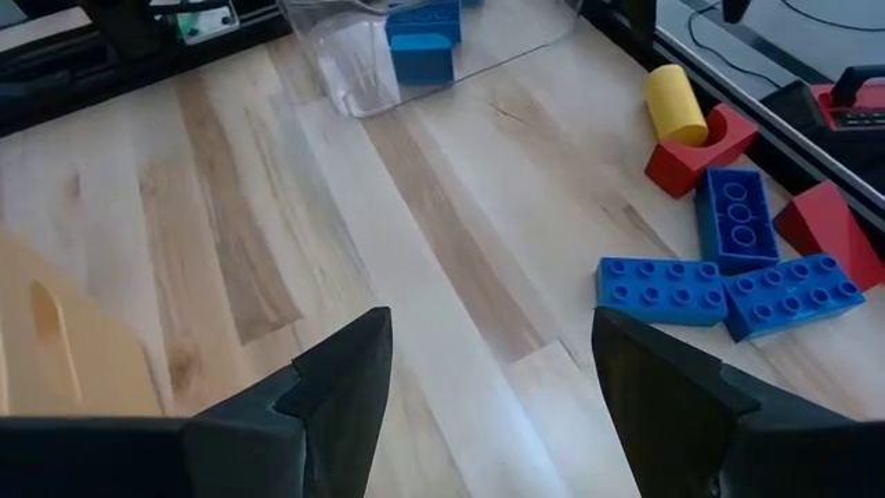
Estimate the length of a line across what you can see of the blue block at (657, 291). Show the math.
Actual size ≈ 6.5 cm
Opposite edges: (597, 288), (724, 295)
Apparent size = sqrt((724 - 597)^2 + (295 - 288)^2) = 127 px
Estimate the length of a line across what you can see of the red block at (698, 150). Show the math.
Actual size ≈ 6.8 cm
Opposite edges: (654, 180), (746, 119)
Apparent size = sqrt((746 - 654)^2 + (180 - 119)^2) = 110 px
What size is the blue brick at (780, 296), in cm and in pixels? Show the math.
Actual size ≈ 6.2 cm
Opposite edges: (729, 310), (848, 279)
Apparent size = sqrt((848 - 729)^2 + (310 - 279)^2) = 123 px
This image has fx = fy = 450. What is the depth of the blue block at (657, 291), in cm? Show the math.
Distance = focal length * actual size / apparent size = 450 * 6.5 / 127 = 23.0 cm
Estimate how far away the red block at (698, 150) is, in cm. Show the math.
Distance = focal length * actual size / apparent size = 450 * 6.8 / 110 = 27.8 cm
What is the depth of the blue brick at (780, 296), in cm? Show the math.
Distance = focal length * actual size / apparent size = 450 * 6.2 / 123 = 22.7 cm
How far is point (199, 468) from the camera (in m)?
0.04
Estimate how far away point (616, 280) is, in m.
0.25
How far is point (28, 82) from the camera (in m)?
0.38
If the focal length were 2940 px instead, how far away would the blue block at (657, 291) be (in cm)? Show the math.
Distance = focal length * actual size / apparent size = 2940 * 6.5 / 127 = 150.5 cm
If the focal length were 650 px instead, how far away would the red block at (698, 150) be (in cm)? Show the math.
Distance = focal length * actual size / apparent size = 650 * 6.8 / 110 = 40.2 cm
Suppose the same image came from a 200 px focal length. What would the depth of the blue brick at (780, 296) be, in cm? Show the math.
Distance = focal length * actual size / apparent size = 200 * 6.2 / 123 = 10.1 cm
